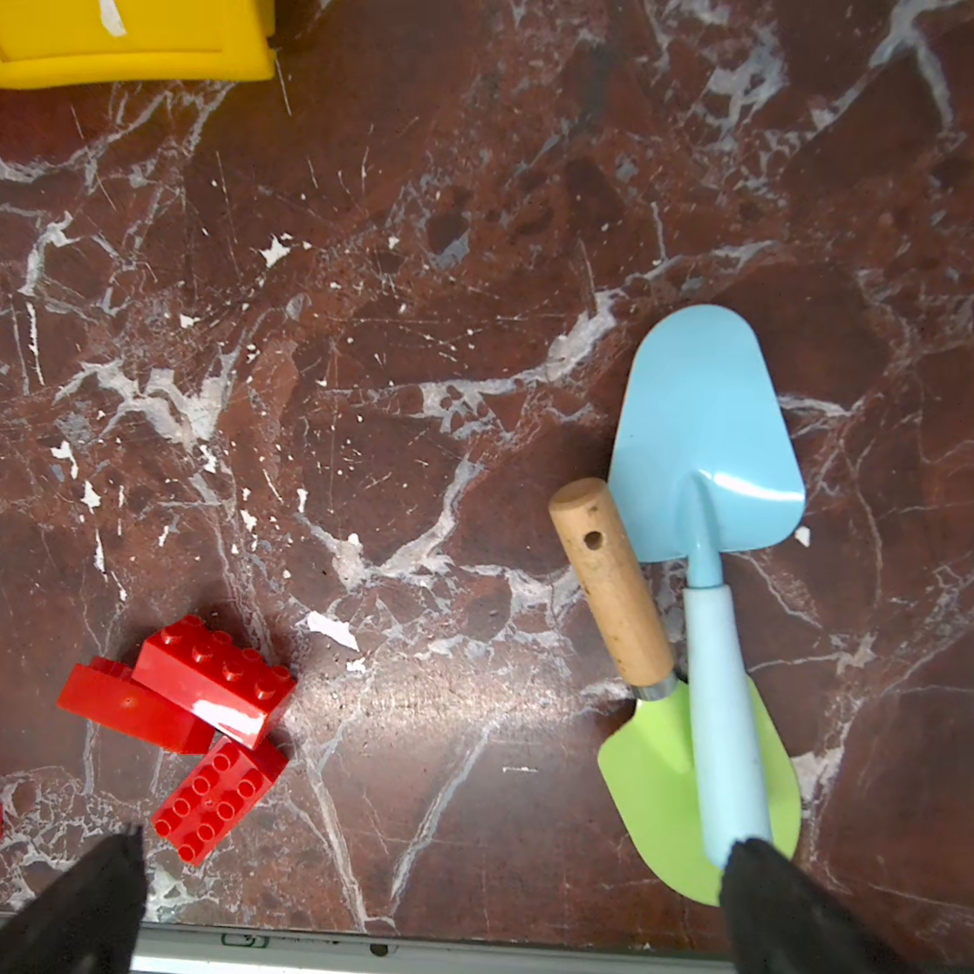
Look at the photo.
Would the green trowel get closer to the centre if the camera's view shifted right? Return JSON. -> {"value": "yes"}
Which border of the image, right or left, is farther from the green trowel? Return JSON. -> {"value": "left"}
